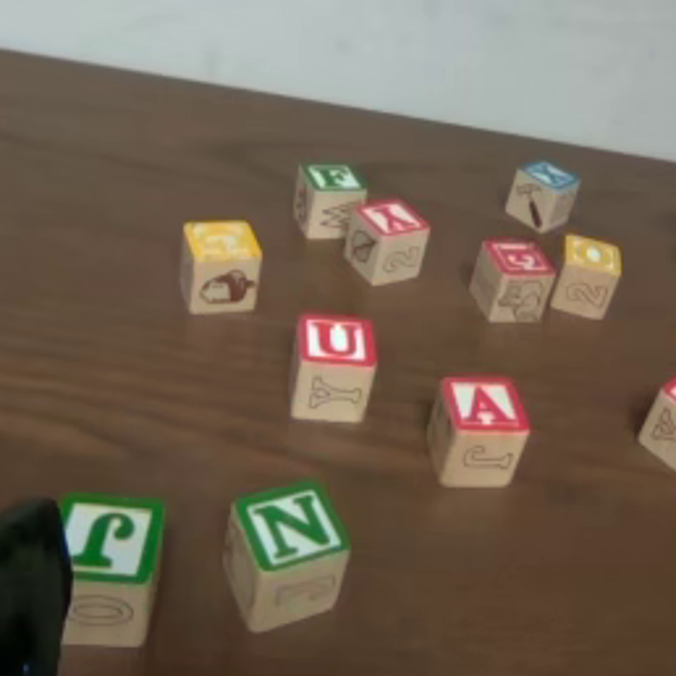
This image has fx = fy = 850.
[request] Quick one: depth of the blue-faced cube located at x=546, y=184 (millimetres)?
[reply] around 504 millimetres
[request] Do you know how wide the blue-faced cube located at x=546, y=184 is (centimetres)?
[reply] around 3.9 centimetres
